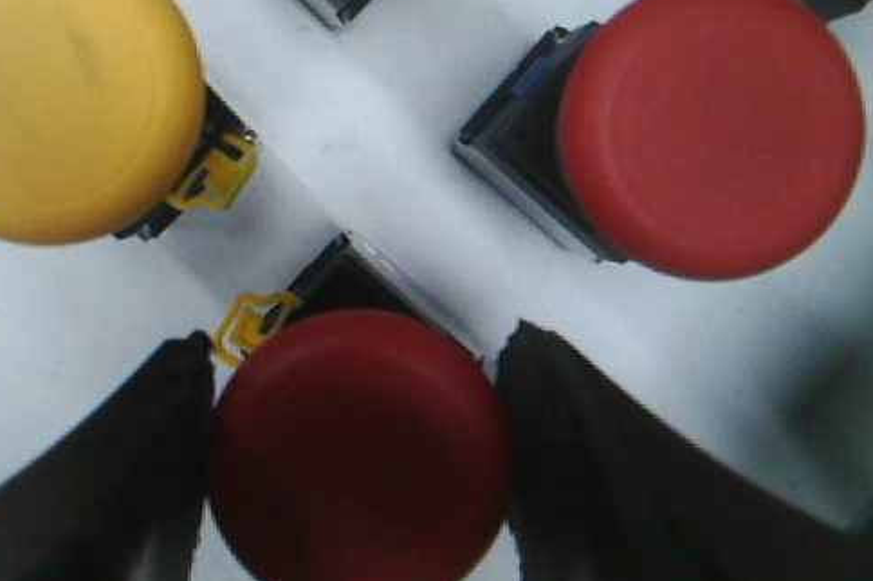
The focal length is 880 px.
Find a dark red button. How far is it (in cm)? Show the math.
Pixel: (358, 457)
Opposite edges: (210, 463), (509, 463)
Size in pixels = 509 - 210 = 299 px
Real size ≈ 3.8 cm
Distance from the camera = focal length * real size / size in pixels = 880 * 3.8 / 299 = 11.2 cm
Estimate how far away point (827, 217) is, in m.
0.111
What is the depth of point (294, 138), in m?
0.183
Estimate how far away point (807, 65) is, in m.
0.109
